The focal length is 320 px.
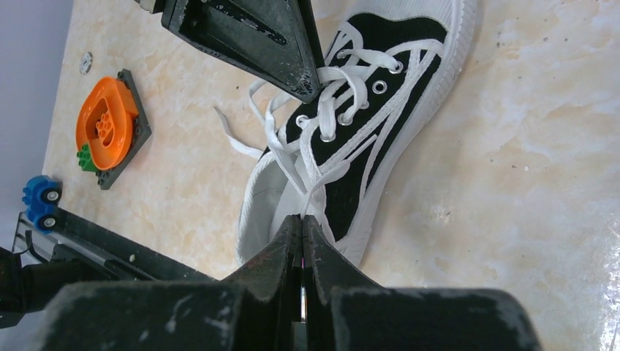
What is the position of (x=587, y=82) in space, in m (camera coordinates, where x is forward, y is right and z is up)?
(0.180, 0.159, 0.055)

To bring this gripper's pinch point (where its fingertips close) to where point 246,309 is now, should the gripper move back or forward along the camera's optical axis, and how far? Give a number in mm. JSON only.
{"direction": "back", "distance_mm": 111}

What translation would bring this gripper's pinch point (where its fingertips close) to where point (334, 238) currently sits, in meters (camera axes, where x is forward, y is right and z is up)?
(0.043, 0.019, -0.017)

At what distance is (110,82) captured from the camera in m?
0.435

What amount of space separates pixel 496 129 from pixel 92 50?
0.633 metres

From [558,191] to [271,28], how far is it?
0.186 metres

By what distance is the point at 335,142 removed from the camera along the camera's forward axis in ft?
0.592

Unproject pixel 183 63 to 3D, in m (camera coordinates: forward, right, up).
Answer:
(0.395, -0.160, 0.144)

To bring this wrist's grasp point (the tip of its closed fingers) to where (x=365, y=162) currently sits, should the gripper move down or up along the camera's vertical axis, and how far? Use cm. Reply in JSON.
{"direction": "up", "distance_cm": 2.9}

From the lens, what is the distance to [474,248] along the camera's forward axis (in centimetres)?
20.1

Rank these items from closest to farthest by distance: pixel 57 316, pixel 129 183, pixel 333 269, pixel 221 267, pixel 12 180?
pixel 57 316 → pixel 333 269 → pixel 221 267 → pixel 129 183 → pixel 12 180

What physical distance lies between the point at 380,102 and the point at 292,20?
0.067m

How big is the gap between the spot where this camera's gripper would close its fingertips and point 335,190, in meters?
0.044

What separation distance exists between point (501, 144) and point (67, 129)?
67.2 centimetres

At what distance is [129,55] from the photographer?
0.472 metres

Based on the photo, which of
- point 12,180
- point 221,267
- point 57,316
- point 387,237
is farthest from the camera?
point 12,180

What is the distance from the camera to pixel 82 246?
0.479 metres

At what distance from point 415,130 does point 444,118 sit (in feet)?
0.098

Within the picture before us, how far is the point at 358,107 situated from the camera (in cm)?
18.5

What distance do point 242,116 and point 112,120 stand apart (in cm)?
21.3

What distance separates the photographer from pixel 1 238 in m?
0.621

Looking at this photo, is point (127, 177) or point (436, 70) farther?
point (127, 177)

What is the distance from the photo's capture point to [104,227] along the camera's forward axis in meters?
0.457

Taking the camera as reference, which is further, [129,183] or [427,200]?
[129,183]

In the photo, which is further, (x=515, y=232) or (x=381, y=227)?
(x=381, y=227)

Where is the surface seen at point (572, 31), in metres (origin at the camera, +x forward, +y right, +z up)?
(0.186, 0.156, 0.087)

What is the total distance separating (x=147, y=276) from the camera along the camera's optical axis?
39.5 cm
